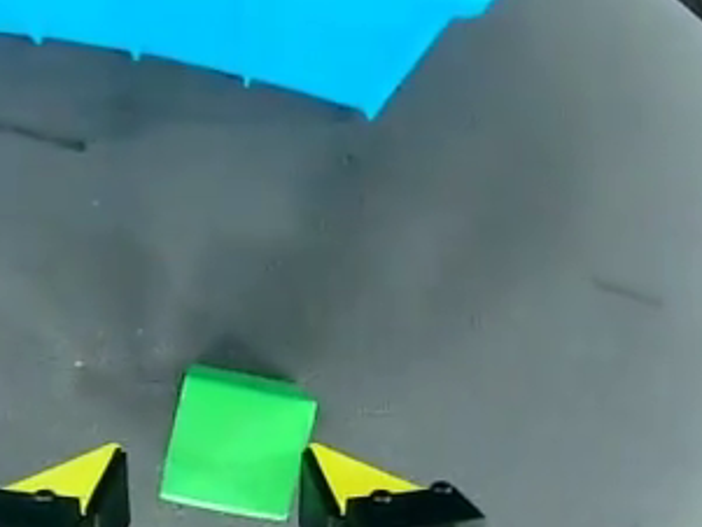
- Judging by depth only, is the green cube at x=239, y=446 nearer to the viewer than the point at x=218, y=287?
- Yep.
- From this vantage point, how far off is the point at x=318, y=476 (m)?
- 0.094 metres.
- The point at x=507, y=45 from the green cube at x=239, y=446, distance (m)?
- 0.153 metres.
- Find the distance between the point at x=124, y=357 and the camera. (Unit: m)
- 0.117 metres.
- From the camera, how far is the point at x=157, y=68 (m)?
- 0.127 metres.
- Find the depth of the point at x=164, y=521. (Unit: m)
- 0.114 metres.
